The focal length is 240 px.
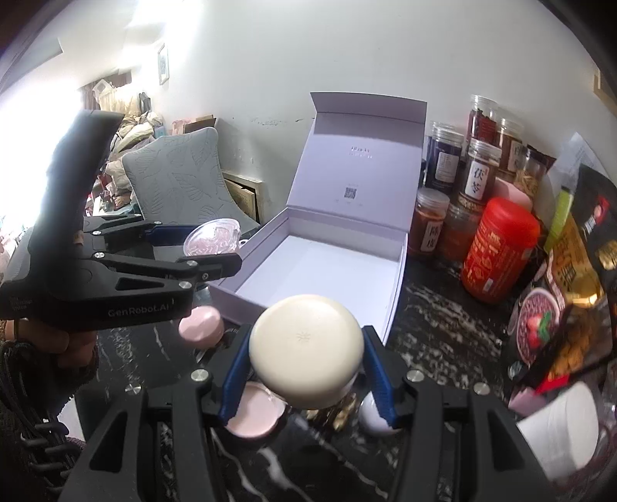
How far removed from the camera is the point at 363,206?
38.3 centimetres

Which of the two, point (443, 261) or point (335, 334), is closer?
point (335, 334)

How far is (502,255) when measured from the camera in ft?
0.829

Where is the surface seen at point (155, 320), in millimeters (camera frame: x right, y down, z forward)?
(-79, 28, 103)

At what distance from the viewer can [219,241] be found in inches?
7.21

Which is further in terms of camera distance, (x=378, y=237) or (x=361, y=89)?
(x=361, y=89)

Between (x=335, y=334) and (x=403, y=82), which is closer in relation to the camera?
(x=335, y=334)

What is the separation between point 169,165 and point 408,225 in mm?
894

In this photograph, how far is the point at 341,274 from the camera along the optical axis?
370 mm

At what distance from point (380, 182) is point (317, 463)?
0.407 meters

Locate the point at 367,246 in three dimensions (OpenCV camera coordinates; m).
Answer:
(0.107, -0.036, 0.406)

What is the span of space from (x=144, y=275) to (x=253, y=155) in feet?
3.135

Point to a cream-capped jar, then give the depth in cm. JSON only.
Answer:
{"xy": [307, 348], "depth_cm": 9.9}

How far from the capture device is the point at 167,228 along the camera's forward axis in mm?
176

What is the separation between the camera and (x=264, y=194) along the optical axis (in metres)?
0.993

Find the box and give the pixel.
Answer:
(397,278)

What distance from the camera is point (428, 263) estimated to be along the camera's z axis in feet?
1.289

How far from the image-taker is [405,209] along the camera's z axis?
0.360 m

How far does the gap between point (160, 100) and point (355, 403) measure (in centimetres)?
253.5
